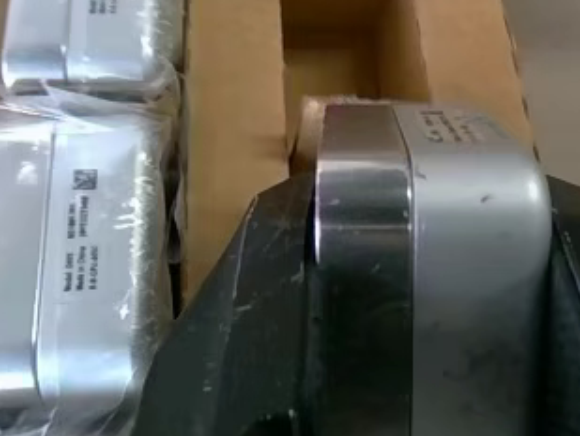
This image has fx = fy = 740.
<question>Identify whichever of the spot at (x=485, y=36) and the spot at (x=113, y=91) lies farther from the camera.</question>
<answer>The spot at (x=485, y=36).</answer>
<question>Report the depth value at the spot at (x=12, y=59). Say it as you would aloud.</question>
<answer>Five inches.</answer>
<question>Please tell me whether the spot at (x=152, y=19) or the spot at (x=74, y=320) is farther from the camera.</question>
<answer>The spot at (x=152, y=19).</answer>
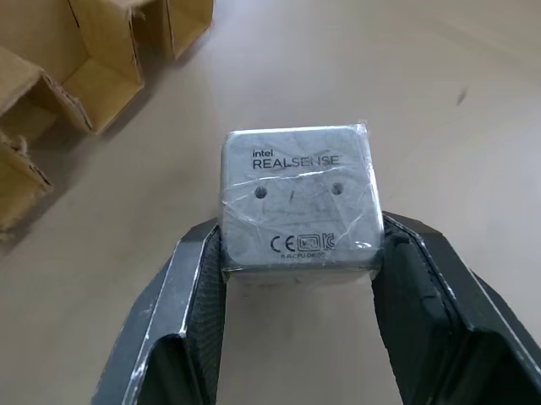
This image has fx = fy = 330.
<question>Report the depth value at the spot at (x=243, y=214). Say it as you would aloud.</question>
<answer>Three inches.</answer>
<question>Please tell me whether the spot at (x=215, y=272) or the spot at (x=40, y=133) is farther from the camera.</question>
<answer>The spot at (x=40, y=133).</answer>
